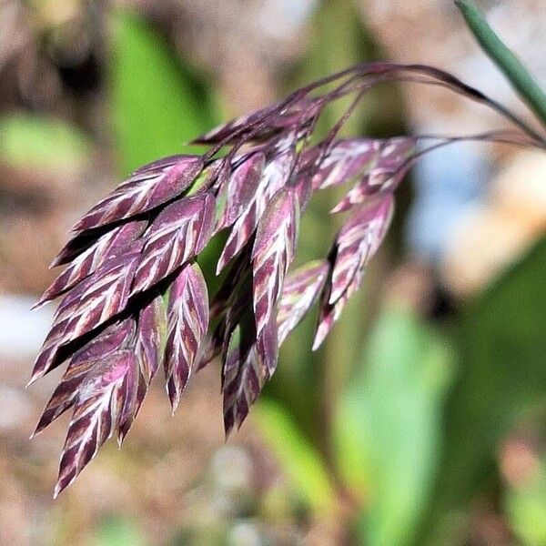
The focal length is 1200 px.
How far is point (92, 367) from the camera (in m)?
0.096
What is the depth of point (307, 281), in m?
0.114
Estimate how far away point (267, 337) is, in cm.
10.0
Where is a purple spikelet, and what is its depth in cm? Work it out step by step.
Position in the image: (185, 328)
Opposite edges: (174, 410), (194, 263)
Size in the image = √((194 − 174)² + (410 − 263)²) = 148 px
Actual size ≈ 1.2 cm
Depth = focal length × actual size ÷ size in the image = 1200 × 1.2 ÷ 148 = 9.7 cm
